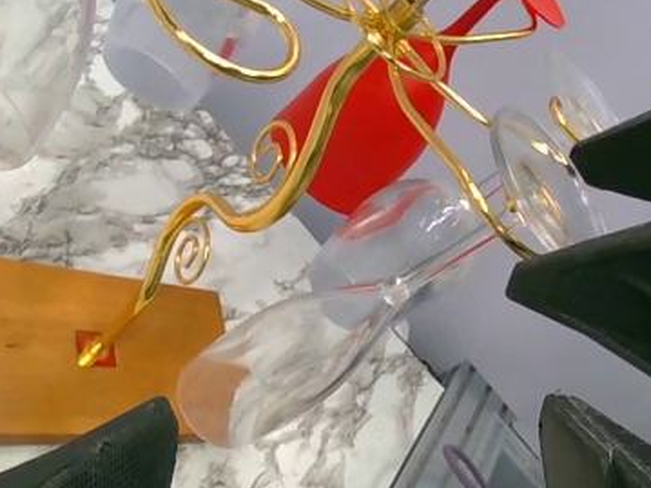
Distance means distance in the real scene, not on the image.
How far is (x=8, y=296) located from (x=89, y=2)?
0.702ft

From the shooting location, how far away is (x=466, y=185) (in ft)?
0.771

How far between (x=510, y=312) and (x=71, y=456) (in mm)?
657

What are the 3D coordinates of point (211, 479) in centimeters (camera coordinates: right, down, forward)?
(-8.2, 16.8, 50.2)

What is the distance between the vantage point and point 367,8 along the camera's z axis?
302mm

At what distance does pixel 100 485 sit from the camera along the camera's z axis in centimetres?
10.8

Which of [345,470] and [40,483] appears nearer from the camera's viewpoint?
[40,483]

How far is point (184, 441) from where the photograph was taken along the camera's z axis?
0.500 metres

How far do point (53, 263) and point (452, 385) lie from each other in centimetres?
41.4

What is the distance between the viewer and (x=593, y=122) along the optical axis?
0.336m

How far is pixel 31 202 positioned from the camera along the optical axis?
0.539m

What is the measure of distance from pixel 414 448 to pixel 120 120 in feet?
1.289

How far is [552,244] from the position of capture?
24.2 cm

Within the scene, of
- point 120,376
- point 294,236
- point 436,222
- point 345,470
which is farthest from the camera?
point 294,236

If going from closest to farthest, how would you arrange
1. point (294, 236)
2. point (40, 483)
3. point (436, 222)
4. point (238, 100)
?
point (40, 483), point (436, 222), point (294, 236), point (238, 100)

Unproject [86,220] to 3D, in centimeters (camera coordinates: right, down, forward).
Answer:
(-17.9, -1.6, 56.0)

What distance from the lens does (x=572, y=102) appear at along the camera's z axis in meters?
0.336

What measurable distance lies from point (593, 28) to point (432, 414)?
1.255ft

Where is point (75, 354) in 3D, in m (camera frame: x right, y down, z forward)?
(-0.161, 0.072, 0.469)

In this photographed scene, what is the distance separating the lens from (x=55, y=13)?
1.066 feet

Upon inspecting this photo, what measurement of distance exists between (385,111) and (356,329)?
0.164m

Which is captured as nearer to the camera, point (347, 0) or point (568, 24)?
point (347, 0)

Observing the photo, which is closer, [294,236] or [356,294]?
[356,294]
